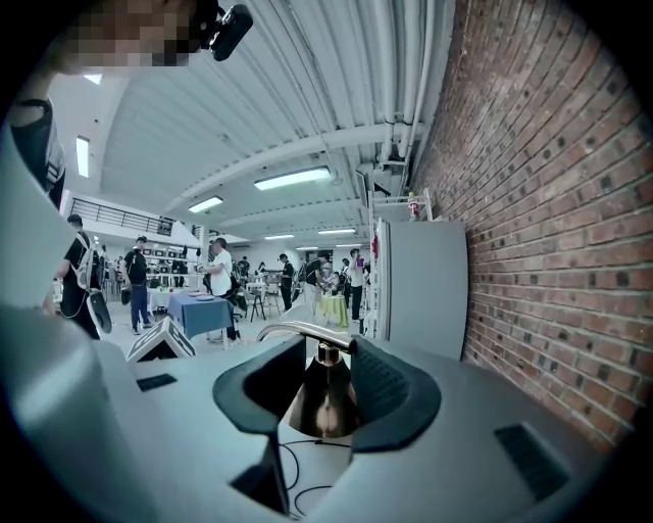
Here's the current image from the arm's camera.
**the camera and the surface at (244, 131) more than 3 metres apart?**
No

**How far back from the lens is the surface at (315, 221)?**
Approximately 4.02 metres

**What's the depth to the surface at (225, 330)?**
Approximately 1.81 metres

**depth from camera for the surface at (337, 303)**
Approximately 3.15 metres

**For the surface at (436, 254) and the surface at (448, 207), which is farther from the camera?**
The surface at (448, 207)

